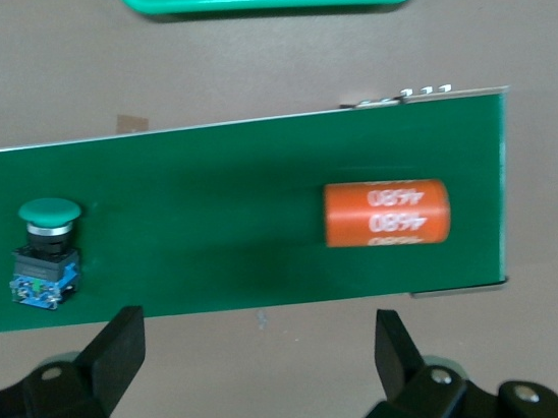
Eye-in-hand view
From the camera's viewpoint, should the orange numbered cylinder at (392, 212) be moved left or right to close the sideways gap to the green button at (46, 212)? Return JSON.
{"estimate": "left"}

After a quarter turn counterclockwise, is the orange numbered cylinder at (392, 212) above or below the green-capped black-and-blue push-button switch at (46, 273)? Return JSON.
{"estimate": "above"}

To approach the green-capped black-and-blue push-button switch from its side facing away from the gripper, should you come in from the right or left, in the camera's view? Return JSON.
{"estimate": "left"}

